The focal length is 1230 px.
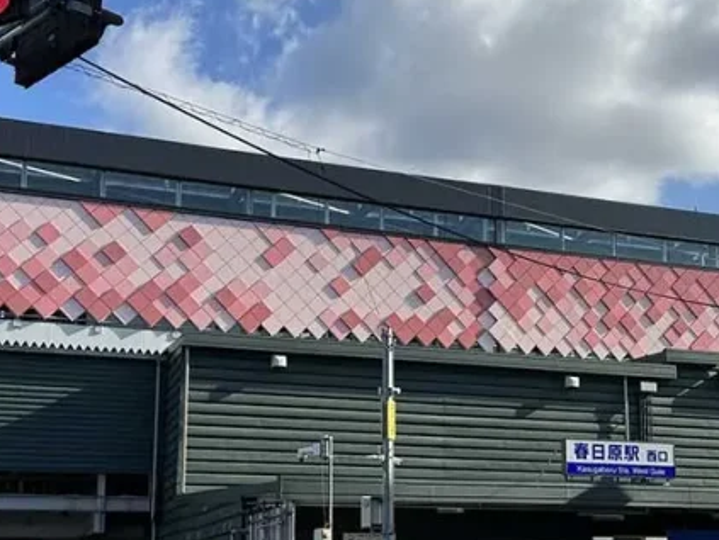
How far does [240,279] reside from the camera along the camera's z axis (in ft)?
124

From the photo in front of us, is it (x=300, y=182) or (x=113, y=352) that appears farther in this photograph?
(x=300, y=182)

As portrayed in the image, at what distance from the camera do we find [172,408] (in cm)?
2824

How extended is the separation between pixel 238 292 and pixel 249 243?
1731mm

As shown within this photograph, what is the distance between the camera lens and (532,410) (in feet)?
90.0

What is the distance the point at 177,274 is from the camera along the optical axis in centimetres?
3705

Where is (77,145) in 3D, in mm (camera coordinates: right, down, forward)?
(-8532, -3736, 39158)

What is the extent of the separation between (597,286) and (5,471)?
2131 cm

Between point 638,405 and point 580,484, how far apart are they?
2.79m

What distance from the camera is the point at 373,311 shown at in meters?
38.8

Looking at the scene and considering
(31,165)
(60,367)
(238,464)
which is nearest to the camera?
(238,464)

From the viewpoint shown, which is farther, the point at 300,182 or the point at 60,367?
the point at 300,182

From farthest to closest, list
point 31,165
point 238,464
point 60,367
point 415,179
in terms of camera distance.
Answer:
point 415,179 → point 31,165 → point 60,367 → point 238,464

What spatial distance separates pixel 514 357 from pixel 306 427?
510 cm

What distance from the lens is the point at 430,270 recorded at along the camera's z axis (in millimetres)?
40452

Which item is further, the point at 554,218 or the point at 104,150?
the point at 554,218

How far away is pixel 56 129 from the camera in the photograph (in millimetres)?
39197

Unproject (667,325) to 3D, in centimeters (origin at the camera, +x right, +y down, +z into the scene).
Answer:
(1102, 195, 4331)

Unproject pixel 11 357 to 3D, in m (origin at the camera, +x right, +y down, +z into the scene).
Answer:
(-8.57, 2.22, 31.37)

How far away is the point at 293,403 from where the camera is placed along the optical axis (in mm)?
25946

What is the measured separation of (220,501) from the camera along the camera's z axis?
2479 cm

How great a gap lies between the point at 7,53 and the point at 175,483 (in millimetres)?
16465

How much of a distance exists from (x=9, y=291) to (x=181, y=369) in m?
10.5
